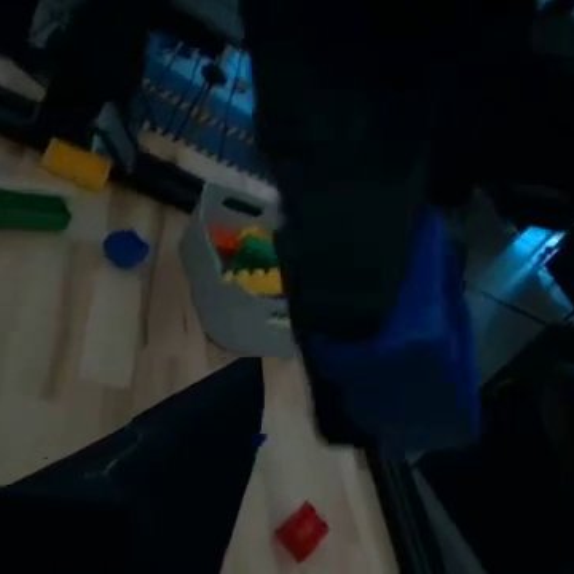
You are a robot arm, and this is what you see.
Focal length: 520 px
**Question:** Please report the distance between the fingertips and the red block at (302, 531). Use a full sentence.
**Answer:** The red block at (302, 531) lies roughly 14.0in from the fingertips.

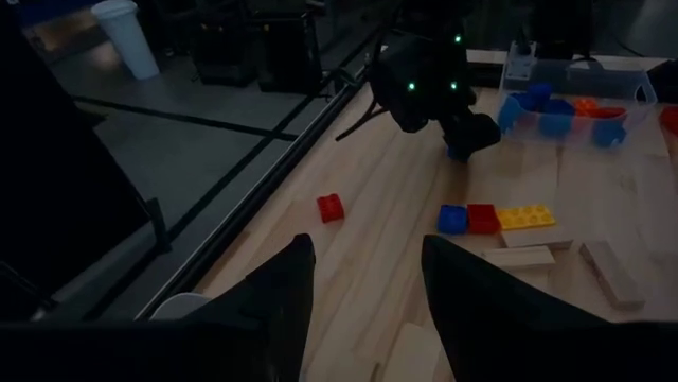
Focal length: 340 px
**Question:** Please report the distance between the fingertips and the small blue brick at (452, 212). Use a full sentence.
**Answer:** The small blue brick at (452, 212) lies roughly 13.7in from the fingertips.

